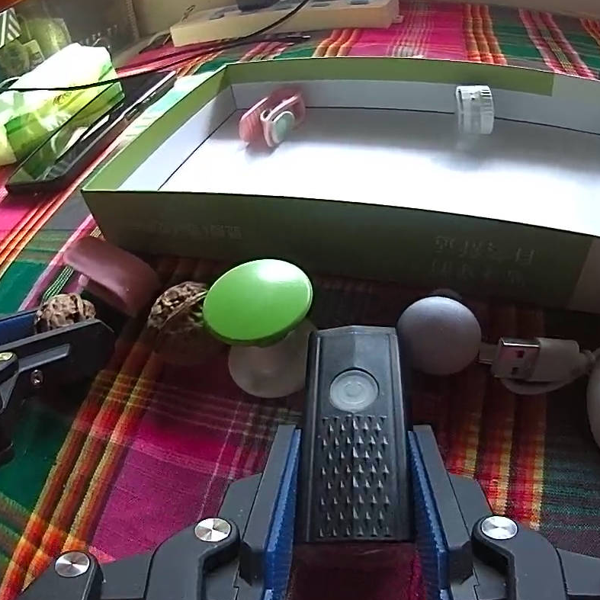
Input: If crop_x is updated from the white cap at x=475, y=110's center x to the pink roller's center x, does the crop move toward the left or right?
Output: Left.
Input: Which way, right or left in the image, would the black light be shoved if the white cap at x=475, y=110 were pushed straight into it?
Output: Left.
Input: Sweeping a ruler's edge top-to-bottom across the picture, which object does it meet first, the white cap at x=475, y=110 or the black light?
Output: The white cap.
